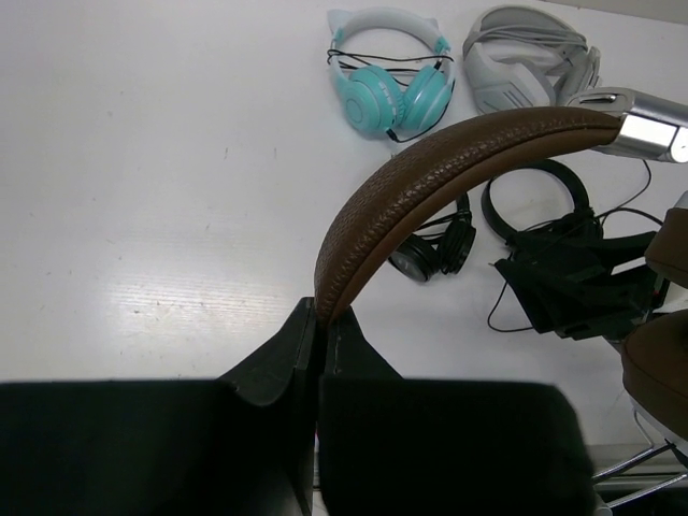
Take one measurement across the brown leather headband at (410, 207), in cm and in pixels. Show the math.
Actual size ≈ 7.9 cm
Edge pixels: (316, 269), (567, 107)
Size in the image = sqrt((567 - 316)^2 + (269 - 107)^2) = 299 px
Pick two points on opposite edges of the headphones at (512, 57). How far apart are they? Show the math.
Actual size ≈ 18.7 cm
Edge pixels: (463, 63), (597, 49)
Size in the image = sqrt((597 - 463)^2 + (63 - 49)^2) = 135 px
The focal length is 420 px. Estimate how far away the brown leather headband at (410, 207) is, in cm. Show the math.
Distance from the camera = focal length * actual size / size in the image = 420 * 7.9 / 299 = 11.1 cm
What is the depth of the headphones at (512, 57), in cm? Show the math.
Distance from the camera = focal length * actual size / size in the image = 420 * 18.7 / 135 = 58.2 cm
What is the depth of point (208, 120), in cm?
55.7
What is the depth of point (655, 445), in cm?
57.9
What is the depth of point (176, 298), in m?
0.510
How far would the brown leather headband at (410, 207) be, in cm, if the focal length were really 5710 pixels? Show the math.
Distance from the camera = focal length * actual size / size in the image = 5710 * 7.9 / 299 = 150.9 cm
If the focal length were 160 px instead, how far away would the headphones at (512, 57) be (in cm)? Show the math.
Distance from the camera = focal length * actual size / size in the image = 160 * 18.7 / 135 = 22.2 cm
